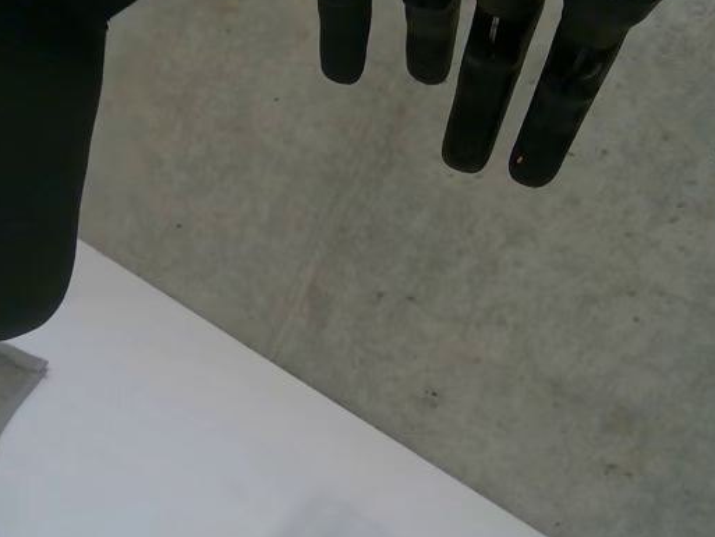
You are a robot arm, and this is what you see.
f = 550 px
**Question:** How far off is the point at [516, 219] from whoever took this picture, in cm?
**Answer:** 62.8 cm

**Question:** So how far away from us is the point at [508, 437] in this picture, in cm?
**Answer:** 64.7 cm

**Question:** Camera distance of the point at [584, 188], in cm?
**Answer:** 60.3 cm

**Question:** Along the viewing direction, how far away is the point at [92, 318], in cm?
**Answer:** 63.1 cm

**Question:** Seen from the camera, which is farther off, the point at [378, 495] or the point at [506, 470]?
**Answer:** the point at [506, 470]

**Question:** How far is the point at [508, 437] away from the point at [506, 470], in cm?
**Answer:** 4.0 cm

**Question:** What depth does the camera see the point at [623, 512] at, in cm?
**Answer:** 61.1 cm

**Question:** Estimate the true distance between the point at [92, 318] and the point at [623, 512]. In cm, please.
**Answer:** 63.8 cm

